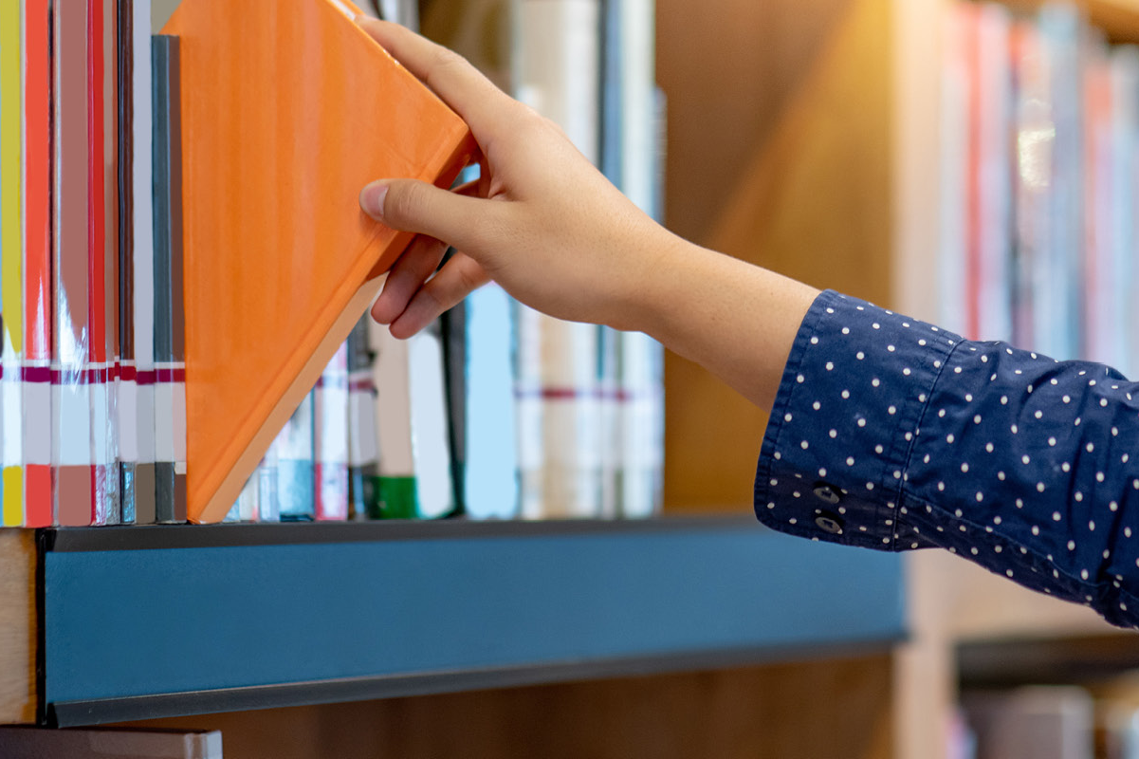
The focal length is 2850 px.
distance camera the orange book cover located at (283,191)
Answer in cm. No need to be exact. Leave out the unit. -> 118
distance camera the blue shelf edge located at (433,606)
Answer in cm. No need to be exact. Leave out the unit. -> 125
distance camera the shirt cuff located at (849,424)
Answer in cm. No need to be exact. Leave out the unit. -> 123
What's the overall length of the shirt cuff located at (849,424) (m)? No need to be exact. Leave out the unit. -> 0.10
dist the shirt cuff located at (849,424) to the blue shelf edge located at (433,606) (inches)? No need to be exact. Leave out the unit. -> 8
